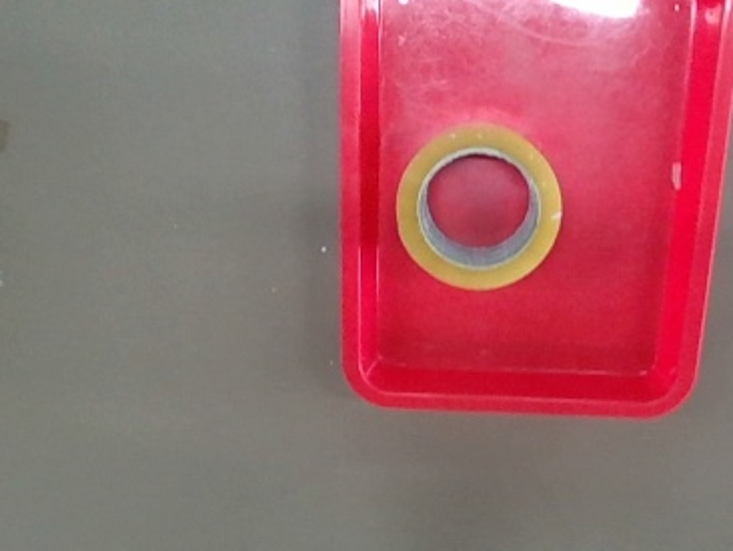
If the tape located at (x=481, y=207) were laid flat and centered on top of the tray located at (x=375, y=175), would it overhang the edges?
no
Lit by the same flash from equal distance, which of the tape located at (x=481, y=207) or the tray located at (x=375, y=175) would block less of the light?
the tape
